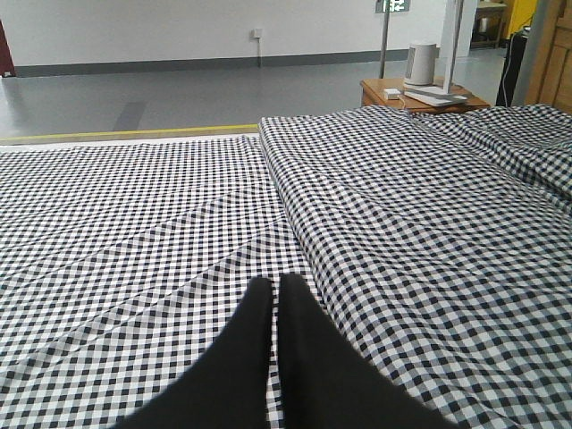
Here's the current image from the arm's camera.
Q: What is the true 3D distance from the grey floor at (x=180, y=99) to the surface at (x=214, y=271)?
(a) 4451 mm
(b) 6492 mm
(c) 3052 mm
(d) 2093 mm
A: c
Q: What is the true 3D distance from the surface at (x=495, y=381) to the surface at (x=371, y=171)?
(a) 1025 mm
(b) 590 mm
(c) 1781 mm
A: b
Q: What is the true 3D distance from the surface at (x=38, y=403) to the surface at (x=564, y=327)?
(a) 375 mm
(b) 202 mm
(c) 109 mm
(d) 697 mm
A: d
